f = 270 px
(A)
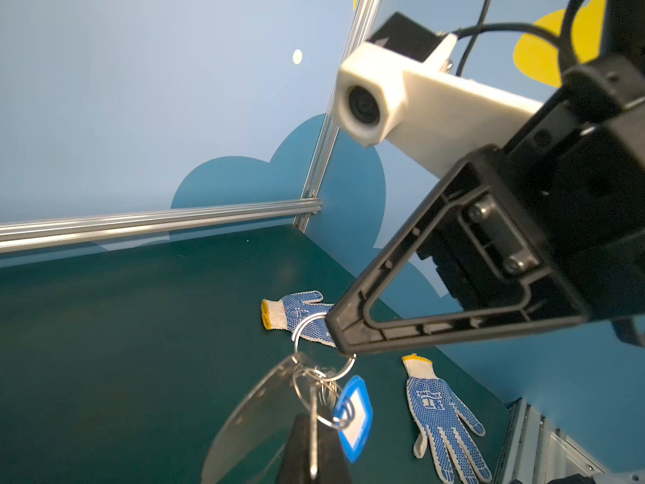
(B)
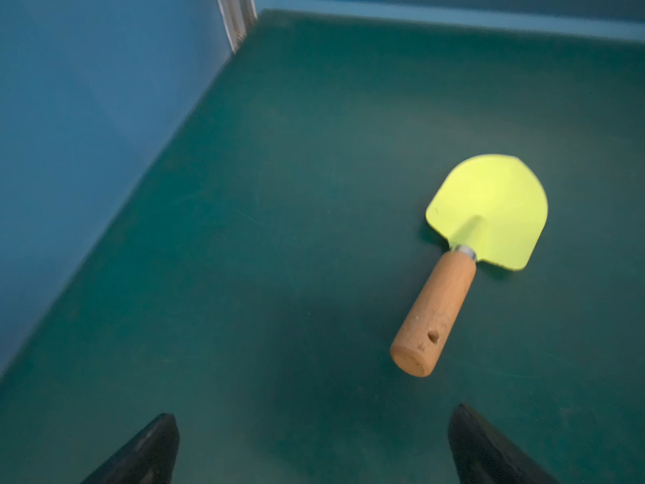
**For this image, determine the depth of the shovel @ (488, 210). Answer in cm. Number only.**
21.4

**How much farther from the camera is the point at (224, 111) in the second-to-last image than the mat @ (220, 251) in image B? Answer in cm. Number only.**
35.0

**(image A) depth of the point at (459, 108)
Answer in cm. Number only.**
11.6

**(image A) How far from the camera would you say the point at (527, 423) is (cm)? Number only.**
55.0

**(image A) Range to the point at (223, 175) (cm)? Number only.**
62.9

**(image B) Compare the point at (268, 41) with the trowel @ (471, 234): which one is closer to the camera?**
trowel @ (471, 234)

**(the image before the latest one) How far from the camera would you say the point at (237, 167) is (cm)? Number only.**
64.6

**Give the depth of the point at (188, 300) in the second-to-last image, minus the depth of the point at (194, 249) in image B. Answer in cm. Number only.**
26.6

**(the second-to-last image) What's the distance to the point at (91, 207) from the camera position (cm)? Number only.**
47.3

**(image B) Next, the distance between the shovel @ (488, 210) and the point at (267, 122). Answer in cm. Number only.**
21.4

